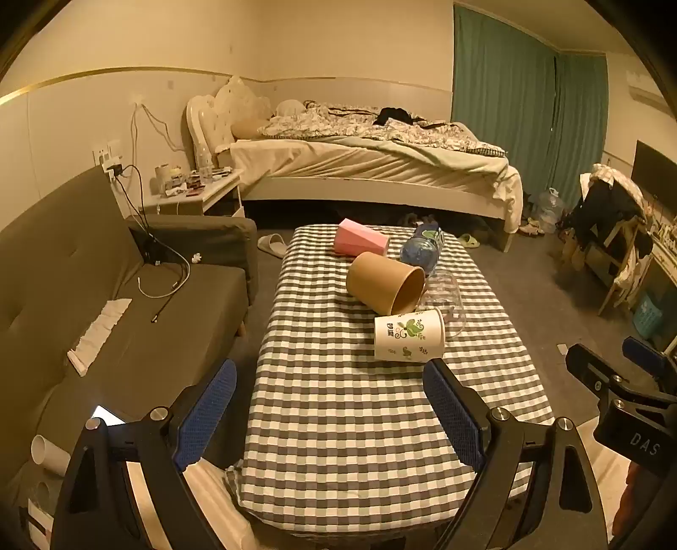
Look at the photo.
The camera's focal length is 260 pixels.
**Is it the case that the white paper cup at column 408, row 334 is closer to the camera than the sofa at column 162, row 345?
[A] Yes
[B] No**
A

**Depth comparison between the checked tablecloth at column 347, row 444 and the bed at column 372, row 161: which is farther?
[A] the checked tablecloth
[B] the bed**
B

**Could you estimate how far the surface at column 135, row 347 is from the camera?
[A] 33 cm
[B] 54 cm
[C] 149 cm
[D] 90 cm**
B

**Give me the direct distance from the pink cup at column 361, row 243 to the surface at column 229, row 452.
[A] 69 cm
[B] 21 cm
[C] 38 cm
[D] 11 cm**
A

